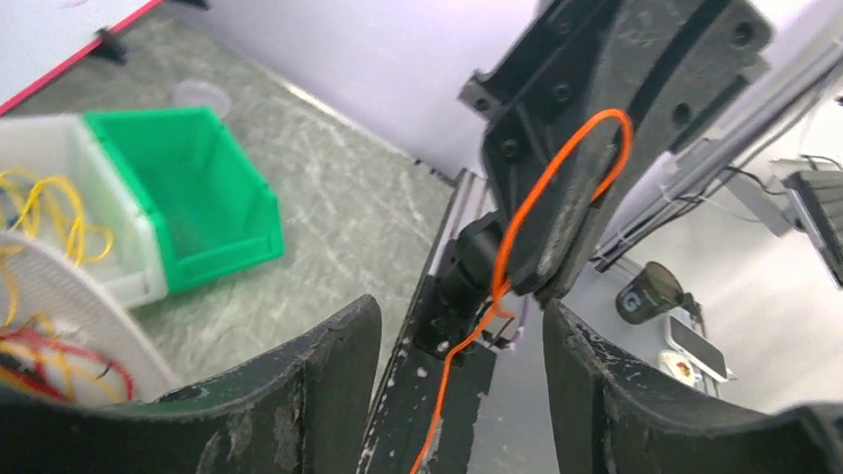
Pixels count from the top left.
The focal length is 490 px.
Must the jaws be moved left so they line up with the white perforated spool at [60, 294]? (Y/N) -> Y
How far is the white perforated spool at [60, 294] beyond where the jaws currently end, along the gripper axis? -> Something like 2.8 inches.
